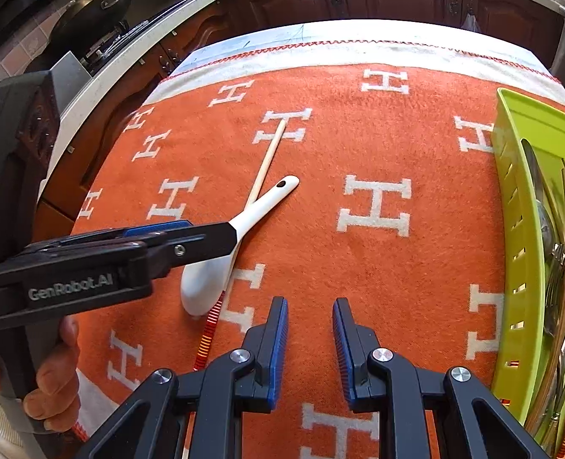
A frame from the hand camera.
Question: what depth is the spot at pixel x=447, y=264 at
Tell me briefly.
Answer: 13.0 centimetres or so.

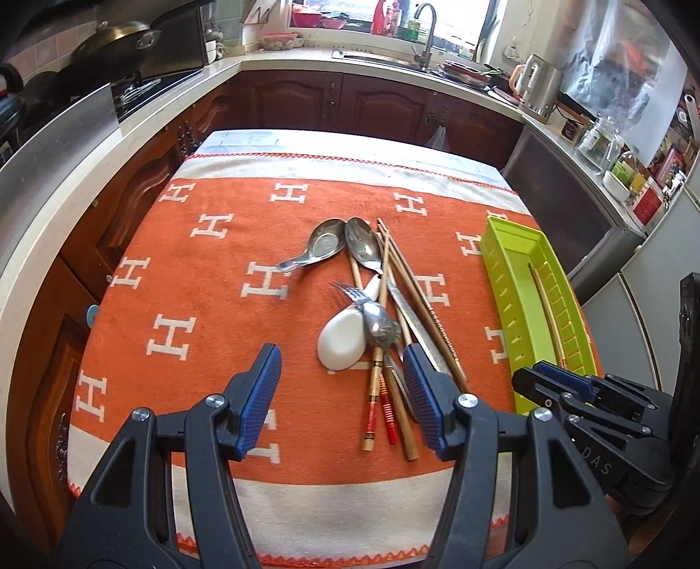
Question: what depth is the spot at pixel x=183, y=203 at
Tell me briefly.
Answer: 32.2 centimetres or so.

